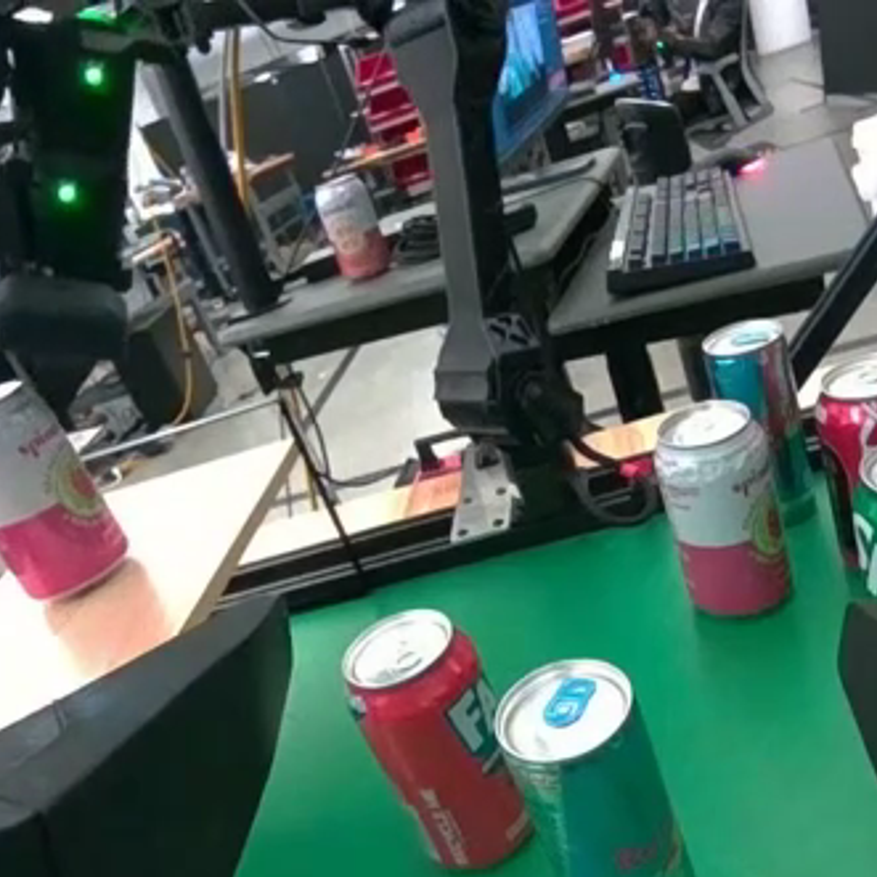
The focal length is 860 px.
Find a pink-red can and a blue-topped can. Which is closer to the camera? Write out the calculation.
Pink-red can: at (714, 446), depth ~ 48.3 cm
Blue-topped can: at (568, 719), depth ~ 30.8 cm
Compare the depths: 30.8 < 48.3
Closer: blue-topped can
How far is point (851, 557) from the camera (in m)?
0.532
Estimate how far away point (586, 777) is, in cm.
29.6
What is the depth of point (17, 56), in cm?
40.3
